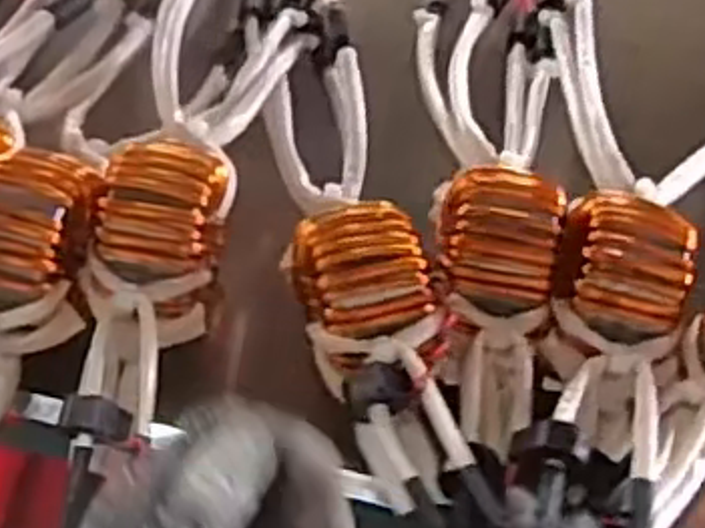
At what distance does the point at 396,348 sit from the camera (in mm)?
443

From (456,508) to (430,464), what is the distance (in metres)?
0.025

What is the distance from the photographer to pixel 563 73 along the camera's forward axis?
585mm

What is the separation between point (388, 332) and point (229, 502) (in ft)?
0.486

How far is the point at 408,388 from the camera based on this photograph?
432 millimetres

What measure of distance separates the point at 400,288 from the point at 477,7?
0.215 m

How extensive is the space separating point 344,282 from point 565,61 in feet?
0.667

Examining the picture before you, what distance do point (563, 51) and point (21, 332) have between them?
0.308 metres

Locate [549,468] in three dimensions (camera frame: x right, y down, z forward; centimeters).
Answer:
(7.1, 7.5, 40.4)

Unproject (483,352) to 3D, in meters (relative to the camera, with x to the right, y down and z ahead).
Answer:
(0.053, 0.037, 0.461)

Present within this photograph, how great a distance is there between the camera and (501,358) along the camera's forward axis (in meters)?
0.464

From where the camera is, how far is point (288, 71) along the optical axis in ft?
1.857

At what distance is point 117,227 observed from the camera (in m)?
0.477

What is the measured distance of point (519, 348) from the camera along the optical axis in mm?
459

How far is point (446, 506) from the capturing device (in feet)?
1.395

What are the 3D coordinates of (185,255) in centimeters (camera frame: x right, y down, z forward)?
(-7.2, -0.3, 47.9)

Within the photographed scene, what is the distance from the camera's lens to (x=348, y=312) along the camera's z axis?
1.510ft
